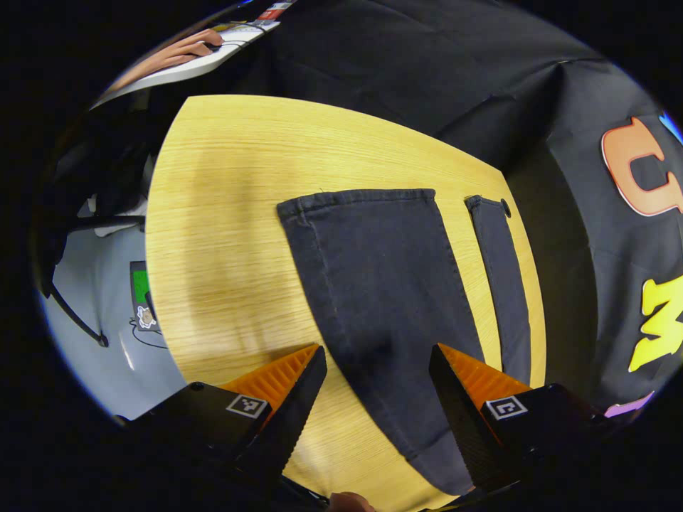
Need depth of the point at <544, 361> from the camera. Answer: 40.7 centimeters
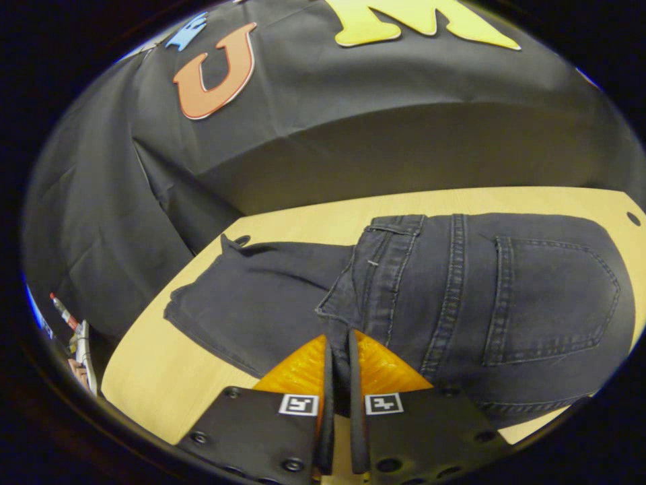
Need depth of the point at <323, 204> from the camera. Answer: 48.4 centimeters
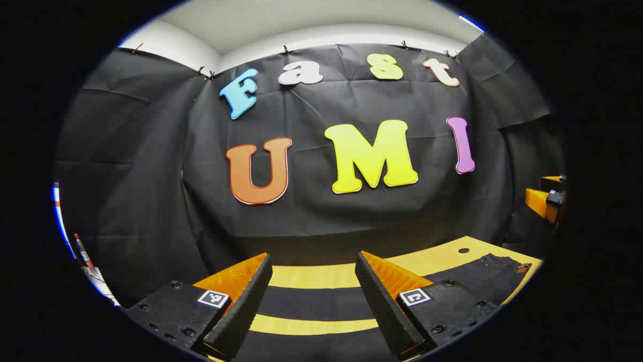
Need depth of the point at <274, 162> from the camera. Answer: 69.8 centimeters
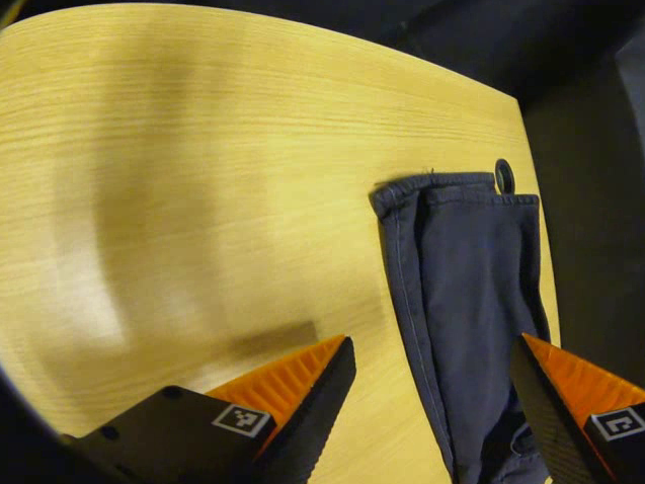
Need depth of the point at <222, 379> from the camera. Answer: 15.4 centimeters
